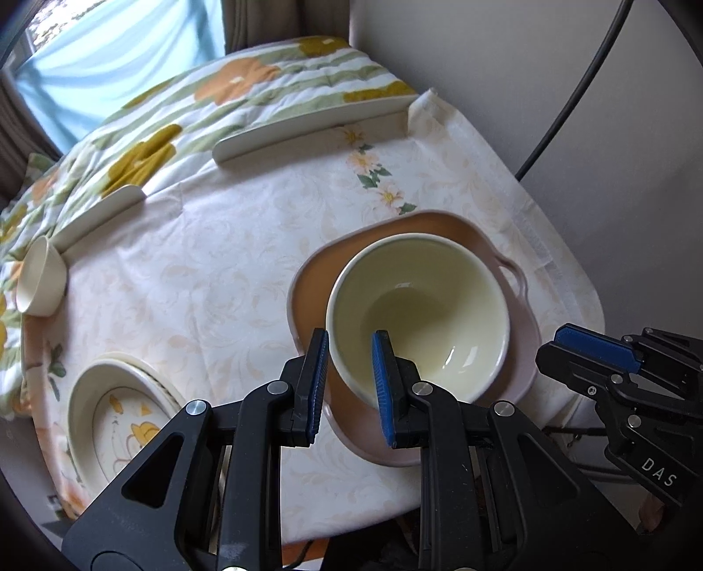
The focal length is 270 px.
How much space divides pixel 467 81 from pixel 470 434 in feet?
2.685

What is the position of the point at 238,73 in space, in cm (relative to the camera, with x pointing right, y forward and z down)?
(-37.7, 66.1, -64.6)

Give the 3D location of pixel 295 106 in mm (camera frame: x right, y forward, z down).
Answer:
(-148, 592, -416)

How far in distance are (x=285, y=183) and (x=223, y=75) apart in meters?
0.781

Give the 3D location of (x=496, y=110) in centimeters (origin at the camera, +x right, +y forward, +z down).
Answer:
(37.3, 54.6, -41.6)

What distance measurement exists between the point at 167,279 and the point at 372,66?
84.8 centimetres

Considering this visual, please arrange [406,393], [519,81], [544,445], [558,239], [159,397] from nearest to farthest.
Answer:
1. [544,445]
2. [406,393]
3. [159,397]
4. [558,239]
5. [519,81]

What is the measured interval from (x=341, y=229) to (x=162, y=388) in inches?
7.72

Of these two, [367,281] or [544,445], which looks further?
[367,281]

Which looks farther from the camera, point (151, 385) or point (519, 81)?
point (519, 81)

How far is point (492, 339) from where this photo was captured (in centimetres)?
14.2

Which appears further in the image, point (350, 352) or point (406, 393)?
point (350, 352)

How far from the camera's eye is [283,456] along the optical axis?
16.2 cm

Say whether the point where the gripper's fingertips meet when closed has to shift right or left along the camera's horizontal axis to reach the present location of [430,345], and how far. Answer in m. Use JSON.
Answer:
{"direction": "right", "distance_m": 0.049}

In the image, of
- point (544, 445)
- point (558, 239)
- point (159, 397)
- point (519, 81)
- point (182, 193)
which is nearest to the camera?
point (544, 445)

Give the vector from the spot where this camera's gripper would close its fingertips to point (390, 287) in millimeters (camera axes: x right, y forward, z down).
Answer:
(23, 32, -24)

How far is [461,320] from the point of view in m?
0.160

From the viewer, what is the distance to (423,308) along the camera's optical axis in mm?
165

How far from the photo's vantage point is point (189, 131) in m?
0.553

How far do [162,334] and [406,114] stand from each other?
357 millimetres

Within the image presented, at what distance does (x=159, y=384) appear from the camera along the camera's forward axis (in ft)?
0.471

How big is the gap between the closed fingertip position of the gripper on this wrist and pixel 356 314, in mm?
20

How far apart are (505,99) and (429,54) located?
1.031ft

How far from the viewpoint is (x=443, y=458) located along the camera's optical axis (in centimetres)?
4.9

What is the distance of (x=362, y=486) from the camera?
0.506 ft

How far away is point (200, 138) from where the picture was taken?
0.529 metres

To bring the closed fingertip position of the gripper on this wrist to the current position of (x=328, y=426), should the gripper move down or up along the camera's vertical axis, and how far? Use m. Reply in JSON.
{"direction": "down", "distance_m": 0.080}
